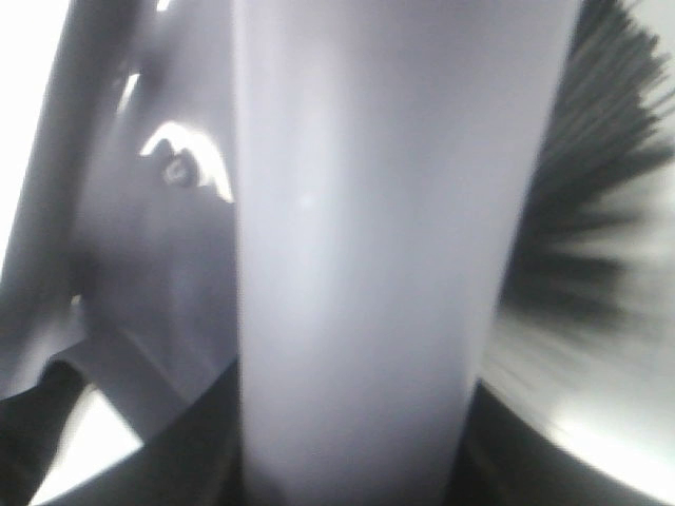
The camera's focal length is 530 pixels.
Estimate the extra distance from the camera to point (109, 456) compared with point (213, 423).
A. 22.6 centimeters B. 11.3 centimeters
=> B. 11.3 centimeters
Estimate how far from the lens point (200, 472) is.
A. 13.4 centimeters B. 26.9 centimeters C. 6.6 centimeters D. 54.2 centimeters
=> C. 6.6 centimeters
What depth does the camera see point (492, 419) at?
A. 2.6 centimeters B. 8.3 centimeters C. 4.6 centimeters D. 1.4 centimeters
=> B. 8.3 centimeters
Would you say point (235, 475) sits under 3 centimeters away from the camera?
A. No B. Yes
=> A. No
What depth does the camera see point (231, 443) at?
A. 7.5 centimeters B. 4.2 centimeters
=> A. 7.5 centimeters
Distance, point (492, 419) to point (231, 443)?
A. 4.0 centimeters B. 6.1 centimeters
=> A. 4.0 centimeters
